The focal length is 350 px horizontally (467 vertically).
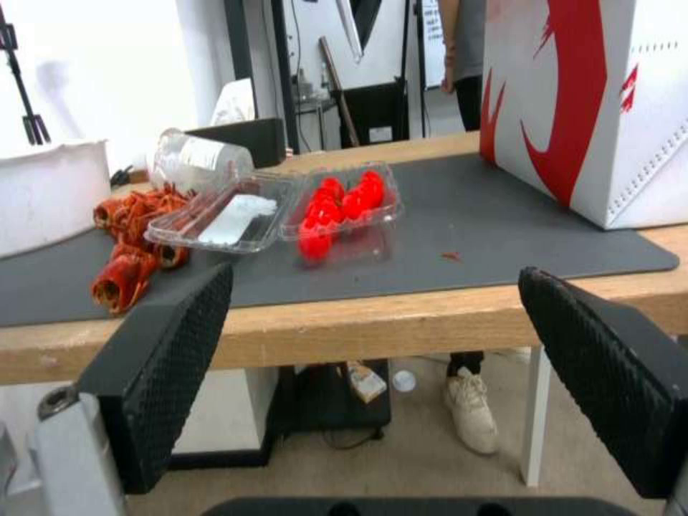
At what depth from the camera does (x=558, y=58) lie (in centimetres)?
33.1

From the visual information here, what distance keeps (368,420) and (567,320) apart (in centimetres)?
114.3

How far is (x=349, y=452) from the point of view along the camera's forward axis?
3.723ft

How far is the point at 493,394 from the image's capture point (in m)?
1.257

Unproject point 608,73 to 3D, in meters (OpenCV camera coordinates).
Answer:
(0.207, -0.108, 0.272)

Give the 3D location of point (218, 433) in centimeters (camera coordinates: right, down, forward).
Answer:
(-41.5, 43.5, 113.4)

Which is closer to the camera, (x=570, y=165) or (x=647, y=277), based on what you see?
(x=647, y=277)

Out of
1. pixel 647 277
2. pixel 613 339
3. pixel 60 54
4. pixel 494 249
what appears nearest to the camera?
pixel 613 339

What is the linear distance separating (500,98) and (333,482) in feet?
3.076

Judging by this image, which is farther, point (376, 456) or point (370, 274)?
point (376, 456)

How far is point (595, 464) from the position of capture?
3.247 ft

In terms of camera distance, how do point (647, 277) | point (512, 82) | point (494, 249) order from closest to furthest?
point (647, 277) → point (494, 249) → point (512, 82)

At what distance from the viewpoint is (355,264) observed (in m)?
0.327

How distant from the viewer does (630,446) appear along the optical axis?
0.252 ft

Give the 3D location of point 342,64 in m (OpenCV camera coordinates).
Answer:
(-0.016, -1.060, 2.558)

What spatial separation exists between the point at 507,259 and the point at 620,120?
0.373 feet

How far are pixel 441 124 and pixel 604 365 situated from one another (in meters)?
2.730

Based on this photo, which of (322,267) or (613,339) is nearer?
(613,339)

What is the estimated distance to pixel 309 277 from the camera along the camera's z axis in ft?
1.051

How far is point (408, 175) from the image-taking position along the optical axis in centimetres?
54.9

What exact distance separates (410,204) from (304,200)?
5.62 inches

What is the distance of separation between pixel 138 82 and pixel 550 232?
920 mm

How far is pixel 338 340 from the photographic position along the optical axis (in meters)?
0.272
